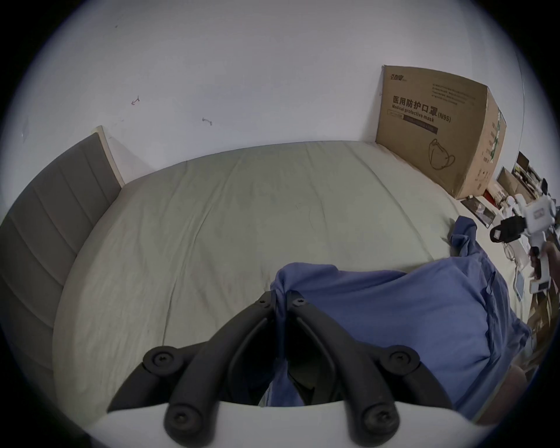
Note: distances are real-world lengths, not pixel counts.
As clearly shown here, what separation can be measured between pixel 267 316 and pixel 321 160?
587mm

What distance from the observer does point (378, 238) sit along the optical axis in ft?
0.970

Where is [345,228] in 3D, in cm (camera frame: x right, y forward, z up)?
(13.3, 32.1, -0.8)

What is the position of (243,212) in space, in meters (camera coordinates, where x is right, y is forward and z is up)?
(-0.085, 0.373, 0.028)

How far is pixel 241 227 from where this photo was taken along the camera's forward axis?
1.113ft

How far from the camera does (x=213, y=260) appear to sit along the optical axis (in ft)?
0.923

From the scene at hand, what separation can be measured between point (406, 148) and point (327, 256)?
2.561 ft

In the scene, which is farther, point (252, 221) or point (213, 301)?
point (252, 221)

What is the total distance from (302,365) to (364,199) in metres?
0.407

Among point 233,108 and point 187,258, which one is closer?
point 187,258

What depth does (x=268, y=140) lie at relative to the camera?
744mm

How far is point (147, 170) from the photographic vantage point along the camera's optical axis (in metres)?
0.670

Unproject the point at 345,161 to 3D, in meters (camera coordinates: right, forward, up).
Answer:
(0.247, 0.571, 0.241)

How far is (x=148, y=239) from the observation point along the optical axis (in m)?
0.324

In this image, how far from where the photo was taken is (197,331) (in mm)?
189

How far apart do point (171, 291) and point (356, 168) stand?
0.626 meters

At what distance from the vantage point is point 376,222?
1.074ft

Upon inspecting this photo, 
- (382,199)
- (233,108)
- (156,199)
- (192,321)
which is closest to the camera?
(192,321)

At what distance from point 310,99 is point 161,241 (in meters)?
0.823

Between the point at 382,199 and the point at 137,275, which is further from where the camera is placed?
the point at 382,199

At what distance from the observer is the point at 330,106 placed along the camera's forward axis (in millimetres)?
671

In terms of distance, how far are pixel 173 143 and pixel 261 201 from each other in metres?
0.625

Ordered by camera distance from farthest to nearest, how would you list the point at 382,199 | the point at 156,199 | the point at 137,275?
the point at 156,199, the point at 382,199, the point at 137,275
